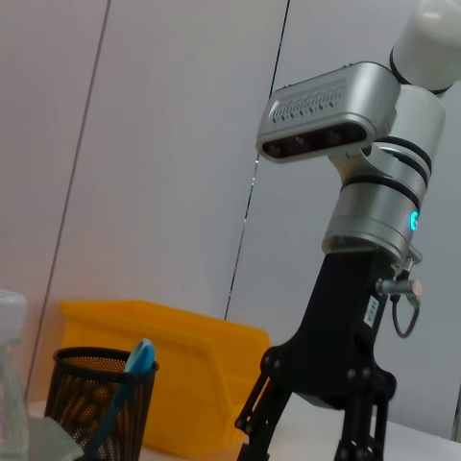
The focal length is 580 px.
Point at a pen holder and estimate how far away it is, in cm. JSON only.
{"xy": [88, 376], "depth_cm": 44.0}
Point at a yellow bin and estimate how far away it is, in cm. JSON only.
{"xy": [207, 355], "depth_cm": 56.1}
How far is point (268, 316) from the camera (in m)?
0.997
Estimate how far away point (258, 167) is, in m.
1.031
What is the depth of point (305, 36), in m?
1.031
